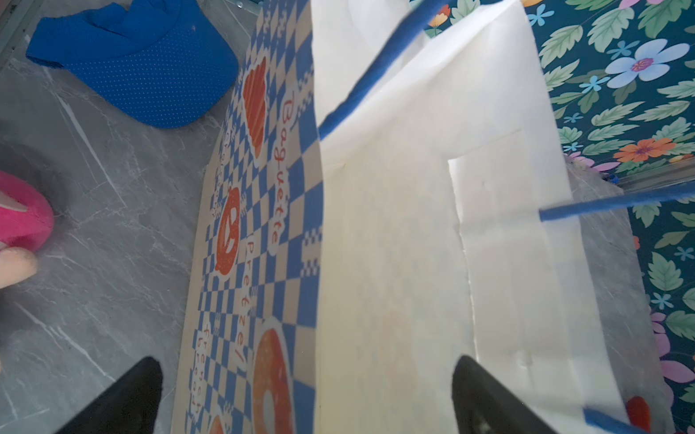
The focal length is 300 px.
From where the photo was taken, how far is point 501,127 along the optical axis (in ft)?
0.541

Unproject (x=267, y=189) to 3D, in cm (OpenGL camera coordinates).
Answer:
(-3.1, 1.0, -10.9)

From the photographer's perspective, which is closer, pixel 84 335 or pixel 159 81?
pixel 84 335

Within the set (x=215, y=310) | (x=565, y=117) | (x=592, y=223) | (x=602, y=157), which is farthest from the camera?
(x=602, y=157)

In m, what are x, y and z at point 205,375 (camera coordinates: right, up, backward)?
(-0.082, -0.085, -0.165)

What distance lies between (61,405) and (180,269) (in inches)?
5.39

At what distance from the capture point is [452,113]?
18.5 centimetres

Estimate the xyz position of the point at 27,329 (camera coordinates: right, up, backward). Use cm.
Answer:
(-27.8, -9.2, -22.6)

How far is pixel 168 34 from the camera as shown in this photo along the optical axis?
30.0 cm

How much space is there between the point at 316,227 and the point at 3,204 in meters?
0.266

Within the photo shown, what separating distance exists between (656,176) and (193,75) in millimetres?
974

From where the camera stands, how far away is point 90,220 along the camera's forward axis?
26.4 centimetres

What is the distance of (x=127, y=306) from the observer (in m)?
0.265

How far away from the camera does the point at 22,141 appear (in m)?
0.249

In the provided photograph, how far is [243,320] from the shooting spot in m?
0.123

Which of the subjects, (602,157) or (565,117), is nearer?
(565,117)

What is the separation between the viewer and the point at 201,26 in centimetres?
33.5

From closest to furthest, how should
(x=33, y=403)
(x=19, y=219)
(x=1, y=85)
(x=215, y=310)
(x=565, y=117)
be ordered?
1. (x=215, y=310)
2. (x=19, y=219)
3. (x=33, y=403)
4. (x=1, y=85)
5. (x=565, y=117)

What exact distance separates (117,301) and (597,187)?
0.905 metres

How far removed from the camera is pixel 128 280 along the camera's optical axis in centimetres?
26.9

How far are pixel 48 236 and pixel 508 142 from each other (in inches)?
13.95

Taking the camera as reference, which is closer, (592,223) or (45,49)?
(45,49)

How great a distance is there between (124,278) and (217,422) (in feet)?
0.689
